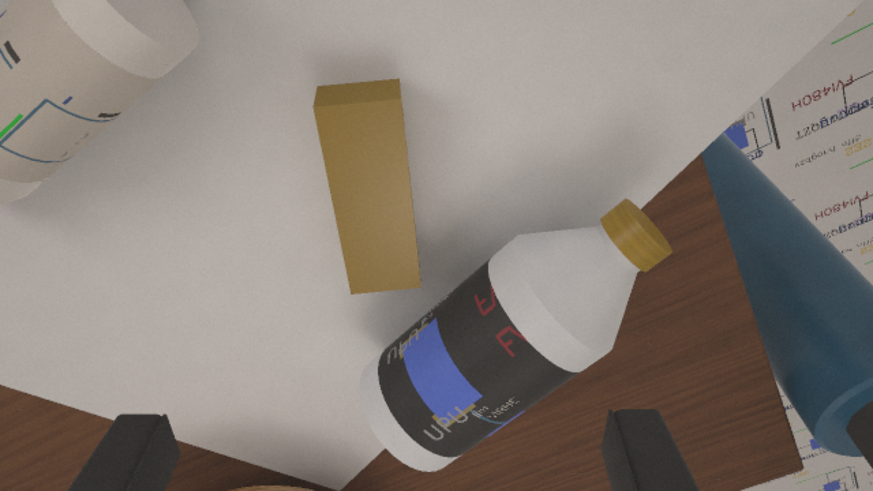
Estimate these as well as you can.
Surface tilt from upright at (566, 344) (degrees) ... 82
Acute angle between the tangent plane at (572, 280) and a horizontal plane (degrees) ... 53
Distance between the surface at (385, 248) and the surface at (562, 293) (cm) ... 8
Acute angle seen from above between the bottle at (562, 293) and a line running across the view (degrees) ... 48
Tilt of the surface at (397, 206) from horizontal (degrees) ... 0
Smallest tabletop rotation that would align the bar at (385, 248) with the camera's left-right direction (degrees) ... 86
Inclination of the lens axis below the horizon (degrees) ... 53
